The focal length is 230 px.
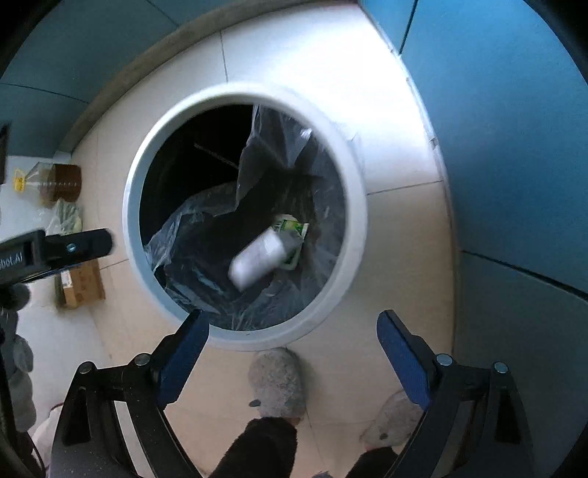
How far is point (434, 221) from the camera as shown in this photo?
353mm

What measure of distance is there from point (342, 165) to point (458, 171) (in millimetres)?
243

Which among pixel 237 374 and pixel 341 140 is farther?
pixel 237 374

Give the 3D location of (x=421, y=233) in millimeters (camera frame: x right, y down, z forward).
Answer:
(229, -29, 362)

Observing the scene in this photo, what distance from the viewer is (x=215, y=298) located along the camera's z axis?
9.57 inches

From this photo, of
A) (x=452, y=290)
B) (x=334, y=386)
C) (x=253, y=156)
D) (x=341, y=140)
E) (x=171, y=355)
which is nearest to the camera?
(x=171, y=355)

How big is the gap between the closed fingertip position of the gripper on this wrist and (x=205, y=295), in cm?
15.0

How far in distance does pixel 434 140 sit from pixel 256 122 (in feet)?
1.102

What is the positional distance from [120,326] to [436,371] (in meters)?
0.884

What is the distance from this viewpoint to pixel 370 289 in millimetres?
399

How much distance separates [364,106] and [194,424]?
3.499ft

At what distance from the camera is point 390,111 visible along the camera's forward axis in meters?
0.341

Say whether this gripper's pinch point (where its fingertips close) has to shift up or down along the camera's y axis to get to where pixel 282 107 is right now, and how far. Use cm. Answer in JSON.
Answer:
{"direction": "up", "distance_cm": 14.6}

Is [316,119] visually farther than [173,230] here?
No

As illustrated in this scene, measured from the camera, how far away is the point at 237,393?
0.513m

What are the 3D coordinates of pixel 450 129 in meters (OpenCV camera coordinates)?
(0.220, -0.169, 0.230)

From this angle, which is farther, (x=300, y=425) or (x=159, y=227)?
(x=300, y=425)

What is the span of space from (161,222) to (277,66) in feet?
1.334

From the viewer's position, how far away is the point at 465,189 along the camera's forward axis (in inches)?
9.61

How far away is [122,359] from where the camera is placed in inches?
25.35

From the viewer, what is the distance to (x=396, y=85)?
32.7cm

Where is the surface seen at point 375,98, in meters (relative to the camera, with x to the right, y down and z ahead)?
(0.156, -0.286, 0.343)

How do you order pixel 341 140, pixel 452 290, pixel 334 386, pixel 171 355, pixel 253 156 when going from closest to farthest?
pixel 171 355 → pixel 341 140 → pixel 253 156 → pixel 452 290 → pixel 334 386

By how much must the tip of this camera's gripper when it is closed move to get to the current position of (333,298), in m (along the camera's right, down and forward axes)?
(0.026, -0.003, 0.024)

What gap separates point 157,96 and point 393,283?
29.59 inches

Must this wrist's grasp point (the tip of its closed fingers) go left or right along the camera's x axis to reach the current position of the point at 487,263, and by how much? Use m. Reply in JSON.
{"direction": "right", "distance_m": 0.249}

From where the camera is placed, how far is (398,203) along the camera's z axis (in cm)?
36.5
